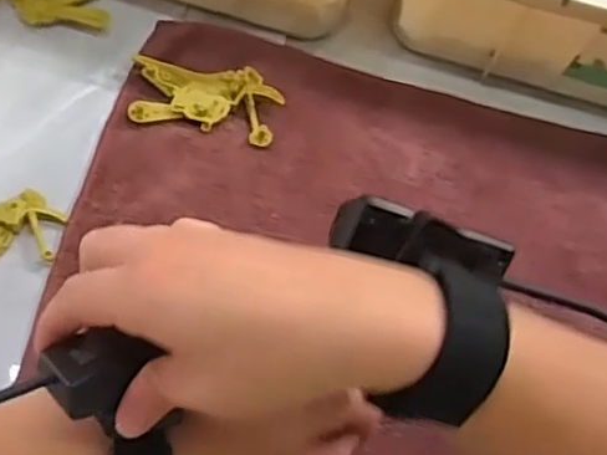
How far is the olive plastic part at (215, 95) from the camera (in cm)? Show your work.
Opposite edges: (134, 67), (284, 98)
True size ~ 10.6 cm
Size in the image = sqrt((284 - 134)**2 + (98 - 67)**2) = 153 px
Focal length ~ 750 px
Distance = focal length * true size / size in the image = 750 * 10.6 / 153 = 52.0 cm
